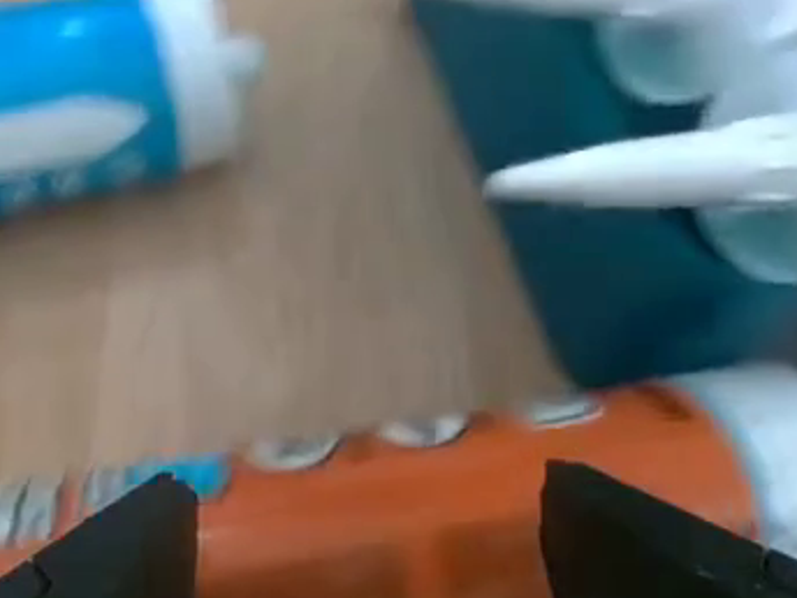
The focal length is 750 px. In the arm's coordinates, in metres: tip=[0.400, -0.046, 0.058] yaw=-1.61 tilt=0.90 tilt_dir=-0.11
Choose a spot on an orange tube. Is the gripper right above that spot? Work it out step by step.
Orange tube: at (334, 543)
Where the gripper would land: (344, 526)
Error right in the image ~ -0.002 m
Error up in the image ~ -0.003 m
Image right, in the arm's axes = (cos(yaw), sin(yaw)) = (cos(-1.61), sin(-1.61)) = (-0.039, -0.999)
Image up, in the arm's axes = (-sin(yaw), cos(yaw)) = (0.999, -0.039)
Move = error right * image right + error up * image up = -0.002 * (-0.039, -0.999) + (-0.003) * (0.999, -0.039) = (-0.003, 0.002) m
Goal = tip + move = (0.400, -0.046) + (-0.003, 0.002) = (0.397, -0.044) m
Length of the move = sqrt((-0.003)**2 + 0.002**2) = 0.004 m
Lined up (within 0.02 m)? 0.004 < 0.02, so yes
